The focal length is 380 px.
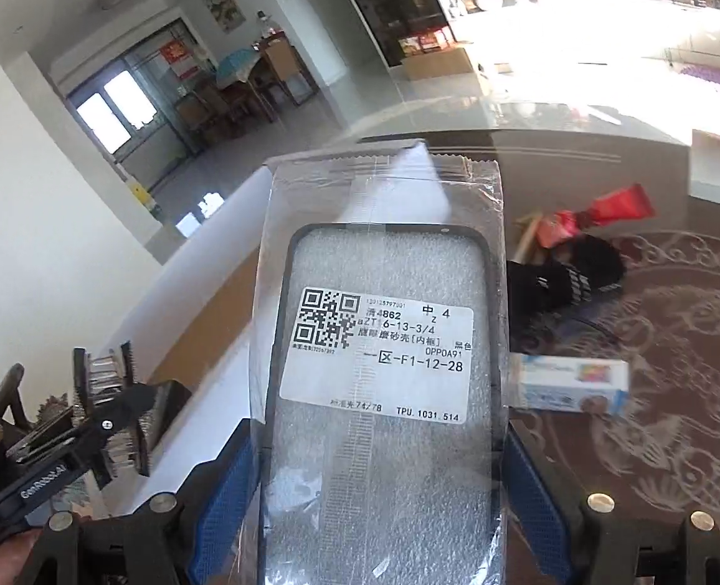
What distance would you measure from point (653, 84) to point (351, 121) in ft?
7.121

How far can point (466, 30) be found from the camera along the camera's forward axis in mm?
2387

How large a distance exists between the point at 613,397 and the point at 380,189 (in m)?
0.183

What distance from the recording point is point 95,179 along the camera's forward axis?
2643 millimetres

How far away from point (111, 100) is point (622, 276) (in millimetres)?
5763

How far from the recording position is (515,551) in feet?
0.600

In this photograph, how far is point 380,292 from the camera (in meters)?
0.114

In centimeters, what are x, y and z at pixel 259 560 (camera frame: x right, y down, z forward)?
(-3.1, 7.8, 9.0)

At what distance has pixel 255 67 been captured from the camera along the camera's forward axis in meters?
3.716

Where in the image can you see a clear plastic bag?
(385,427)

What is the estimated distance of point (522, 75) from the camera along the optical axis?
2.118 meters

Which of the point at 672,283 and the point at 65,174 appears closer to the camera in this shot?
the point at 672,283

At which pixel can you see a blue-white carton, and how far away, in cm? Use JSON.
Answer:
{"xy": [572, 387], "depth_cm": 20.1}

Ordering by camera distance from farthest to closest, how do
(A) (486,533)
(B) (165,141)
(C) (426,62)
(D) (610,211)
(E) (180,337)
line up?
(B) (165,141)
(C) (426,62)
(E) (180,337)
(D) (610,211)
(A) (486,533)

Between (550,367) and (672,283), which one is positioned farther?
(672,283)

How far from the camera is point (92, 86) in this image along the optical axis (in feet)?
11.962

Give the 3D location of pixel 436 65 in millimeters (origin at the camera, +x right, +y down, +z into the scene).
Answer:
(571, -1784, 2575)

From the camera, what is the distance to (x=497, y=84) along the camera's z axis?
2160 millimetres

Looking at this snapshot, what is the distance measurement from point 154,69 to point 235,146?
2.000 metres
